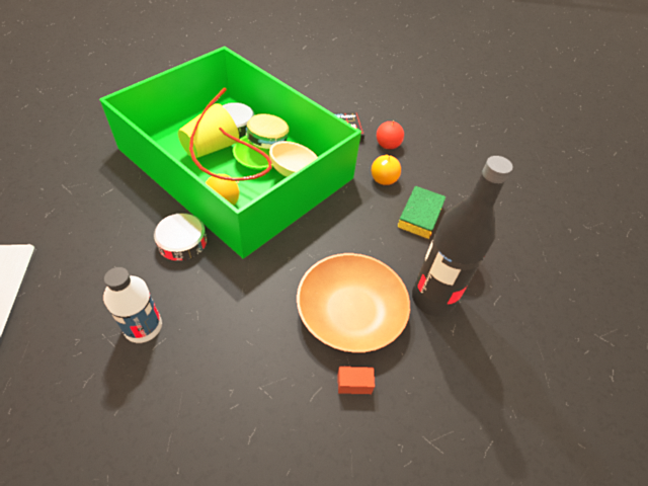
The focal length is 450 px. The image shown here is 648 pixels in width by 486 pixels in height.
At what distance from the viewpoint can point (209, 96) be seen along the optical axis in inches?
40.79

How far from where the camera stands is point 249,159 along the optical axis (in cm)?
93.7

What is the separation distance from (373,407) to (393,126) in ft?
1.934

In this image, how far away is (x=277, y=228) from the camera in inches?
32.14

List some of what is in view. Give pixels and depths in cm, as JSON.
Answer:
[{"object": "bowl", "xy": [353, 303], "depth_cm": 74.2}, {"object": "can", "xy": [180, 237], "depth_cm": 76.4}, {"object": "bottle", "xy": [131, 306], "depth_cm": 60.5}, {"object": "cup", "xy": [210, 132], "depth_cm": 88.3}]

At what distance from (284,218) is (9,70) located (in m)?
0.835

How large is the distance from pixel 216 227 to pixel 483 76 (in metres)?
0.866

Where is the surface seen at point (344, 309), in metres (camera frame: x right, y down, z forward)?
(0.034, 0.109, 0.734)

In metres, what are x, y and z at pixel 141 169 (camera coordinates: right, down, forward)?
(-0.372, -0.149, 0.907)

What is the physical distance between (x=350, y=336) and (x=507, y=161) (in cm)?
34.7

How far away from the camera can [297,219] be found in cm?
85.2

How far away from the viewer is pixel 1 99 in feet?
3.331

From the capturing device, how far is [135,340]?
0.674m

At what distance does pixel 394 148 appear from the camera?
3.229 ft

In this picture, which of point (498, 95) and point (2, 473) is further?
point (498, 95)

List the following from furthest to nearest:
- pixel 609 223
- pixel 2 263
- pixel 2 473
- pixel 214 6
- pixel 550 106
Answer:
1. pixel 214 6
2. pixel 550 106
3. pixel 609 223
4. pixel 2 263
5. pixel 2 473

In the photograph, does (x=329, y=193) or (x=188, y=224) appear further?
(x=329, y=193)

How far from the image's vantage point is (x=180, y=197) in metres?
0.839
